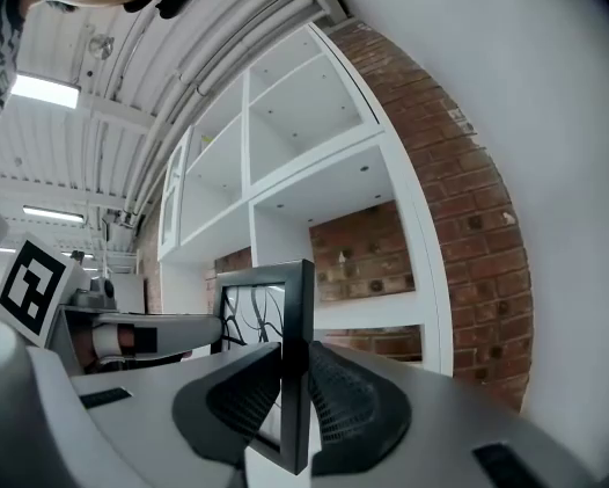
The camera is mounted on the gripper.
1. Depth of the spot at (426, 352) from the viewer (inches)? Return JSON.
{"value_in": 6}
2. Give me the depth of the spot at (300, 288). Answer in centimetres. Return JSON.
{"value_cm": 11}
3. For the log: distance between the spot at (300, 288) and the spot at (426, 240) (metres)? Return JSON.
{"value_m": 0.16}
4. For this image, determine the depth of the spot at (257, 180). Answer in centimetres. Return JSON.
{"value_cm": 38}
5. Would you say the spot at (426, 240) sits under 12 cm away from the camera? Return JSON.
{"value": false}
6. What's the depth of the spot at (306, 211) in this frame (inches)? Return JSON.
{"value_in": 16}
